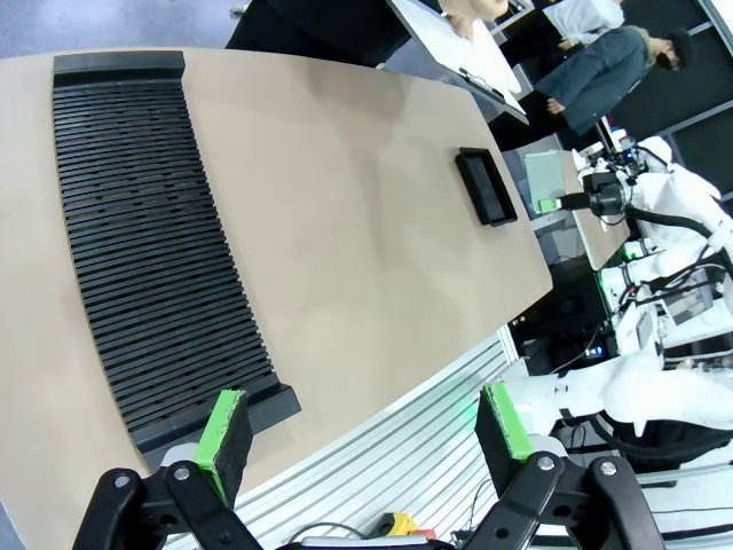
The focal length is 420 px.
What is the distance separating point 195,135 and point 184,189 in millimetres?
98

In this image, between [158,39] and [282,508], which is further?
[158,39]

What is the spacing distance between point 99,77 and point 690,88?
4.55 meters

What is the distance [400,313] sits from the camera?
0.64m

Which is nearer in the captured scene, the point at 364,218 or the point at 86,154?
the point at 86,154

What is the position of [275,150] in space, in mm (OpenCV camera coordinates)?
(-131, -188, 570)

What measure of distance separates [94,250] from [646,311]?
268.1 centimetres

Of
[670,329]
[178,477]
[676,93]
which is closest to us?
[178,477]

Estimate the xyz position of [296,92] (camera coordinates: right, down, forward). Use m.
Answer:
(-0.115, -0.309, 0.626)

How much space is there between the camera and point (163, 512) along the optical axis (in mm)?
90

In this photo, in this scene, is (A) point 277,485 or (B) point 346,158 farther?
(B) point 346,158

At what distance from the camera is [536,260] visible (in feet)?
3.30

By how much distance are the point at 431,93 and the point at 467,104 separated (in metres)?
0.16

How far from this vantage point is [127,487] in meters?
0.09

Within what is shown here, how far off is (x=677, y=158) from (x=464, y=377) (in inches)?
157.86

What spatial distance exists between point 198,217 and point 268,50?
470 mm

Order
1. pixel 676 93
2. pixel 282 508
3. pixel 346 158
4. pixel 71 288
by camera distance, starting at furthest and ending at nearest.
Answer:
pixel 676 93
pixel 346 158
pixel 282 508
pixel 71 288

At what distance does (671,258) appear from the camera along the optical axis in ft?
4.94

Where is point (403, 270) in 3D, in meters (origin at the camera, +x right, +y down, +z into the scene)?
(0.061, -0.016, 0.671)

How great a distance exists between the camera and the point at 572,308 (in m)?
1.90

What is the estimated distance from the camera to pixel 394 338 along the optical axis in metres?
0.62

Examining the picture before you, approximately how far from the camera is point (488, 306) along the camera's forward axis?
2.640ft

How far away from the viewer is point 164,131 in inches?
17.31
